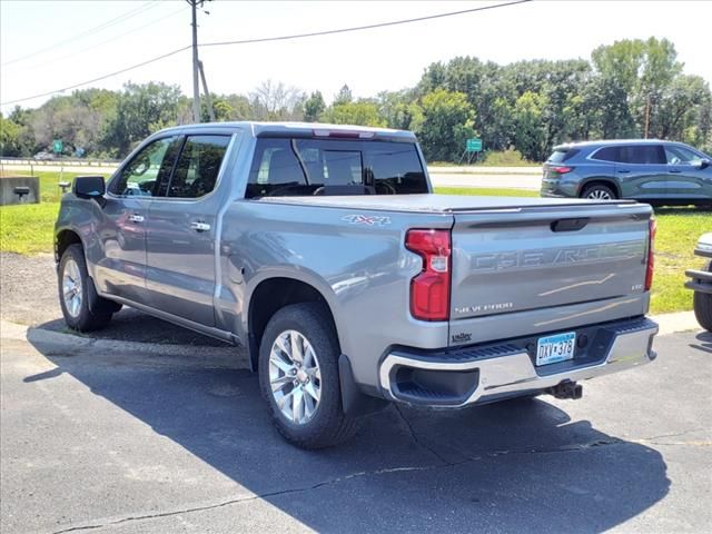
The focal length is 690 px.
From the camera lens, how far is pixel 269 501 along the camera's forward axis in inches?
142

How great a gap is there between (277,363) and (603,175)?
1220cm

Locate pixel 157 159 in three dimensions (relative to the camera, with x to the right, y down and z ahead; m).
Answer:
(-1.68, -0.91, 5.85)

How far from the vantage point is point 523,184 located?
2914cm

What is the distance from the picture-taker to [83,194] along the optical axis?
6.15 m

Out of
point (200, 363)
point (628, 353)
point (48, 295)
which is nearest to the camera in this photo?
point (628, 353)

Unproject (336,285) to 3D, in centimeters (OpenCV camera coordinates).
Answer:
(-11, 10, 380)

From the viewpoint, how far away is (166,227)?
534 cm

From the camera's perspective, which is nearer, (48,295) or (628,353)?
(628,353)

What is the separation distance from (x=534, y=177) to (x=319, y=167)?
106ft

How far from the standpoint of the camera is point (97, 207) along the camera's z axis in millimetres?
6316

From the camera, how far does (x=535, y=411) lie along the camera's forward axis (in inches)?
196

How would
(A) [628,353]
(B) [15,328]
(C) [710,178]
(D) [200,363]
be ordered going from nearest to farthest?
(A) [628,353], (D) [200,363], (B) [15,328], (C) [710,178]

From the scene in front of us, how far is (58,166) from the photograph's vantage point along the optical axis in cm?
7044

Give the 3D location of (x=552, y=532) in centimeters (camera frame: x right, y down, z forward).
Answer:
(93, 126, 327)

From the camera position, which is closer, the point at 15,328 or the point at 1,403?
the point at 1,403

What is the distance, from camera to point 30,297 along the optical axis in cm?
861

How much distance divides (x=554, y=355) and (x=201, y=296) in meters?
2.55

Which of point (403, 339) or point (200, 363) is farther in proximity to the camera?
point (200, 363)

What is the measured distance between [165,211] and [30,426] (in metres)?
1.81

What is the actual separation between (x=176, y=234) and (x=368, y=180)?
1.56 metres

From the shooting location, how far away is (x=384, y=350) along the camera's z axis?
3.55 m

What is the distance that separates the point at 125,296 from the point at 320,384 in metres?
2.85
